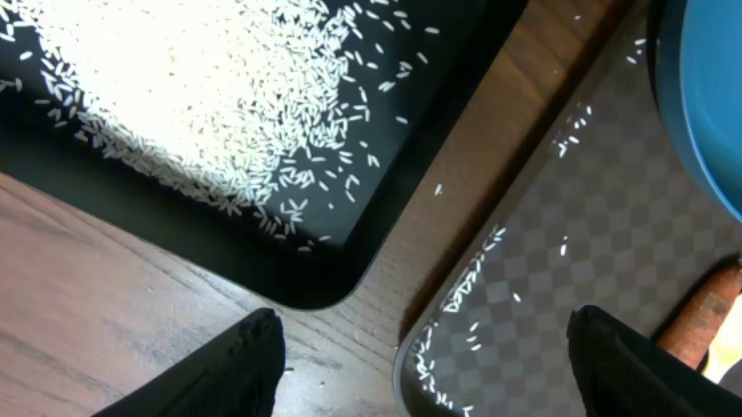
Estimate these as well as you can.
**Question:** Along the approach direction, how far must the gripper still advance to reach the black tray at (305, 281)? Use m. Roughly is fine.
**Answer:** 0.10 m

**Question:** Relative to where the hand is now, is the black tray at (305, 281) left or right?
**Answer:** Left

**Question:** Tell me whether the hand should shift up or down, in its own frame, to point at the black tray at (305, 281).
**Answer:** Down

